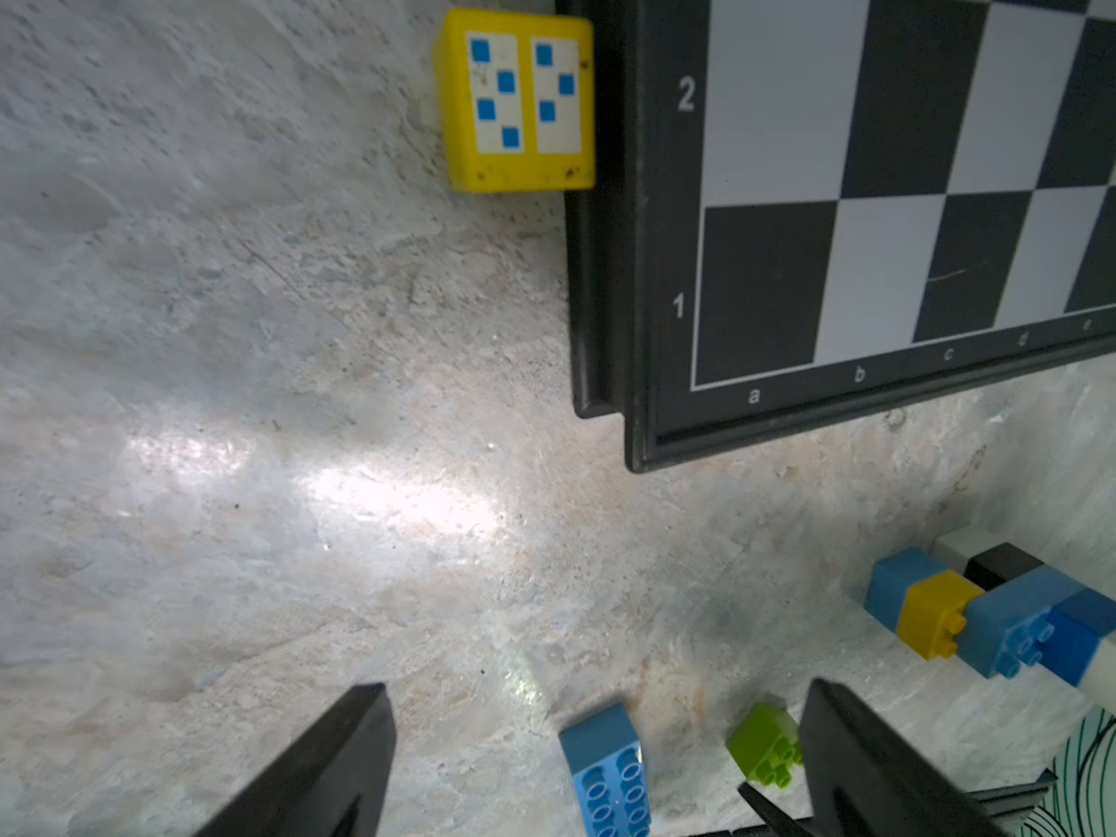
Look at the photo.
Question: Not the pixel distance, the real one: how far is the lime-green square brick @ (763,745) from the printed yellow brick @ (935,598)?
1) 4.5 in
2) 2.3 in
Answer: 1)

Question: What's the end-to-end length of the printed yellow brick @ (935,598)?
1) 1.7 in
2) 0.5 in
3) 3.1 in
4) 0.9 in
Answer: 1)

